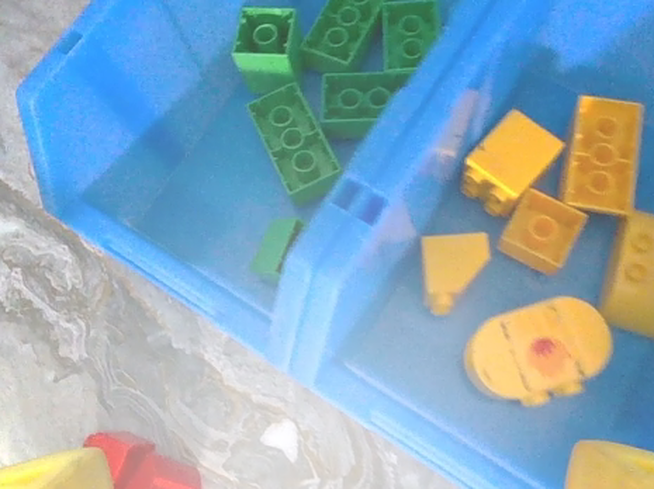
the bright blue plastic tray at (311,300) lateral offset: left by 0.009m
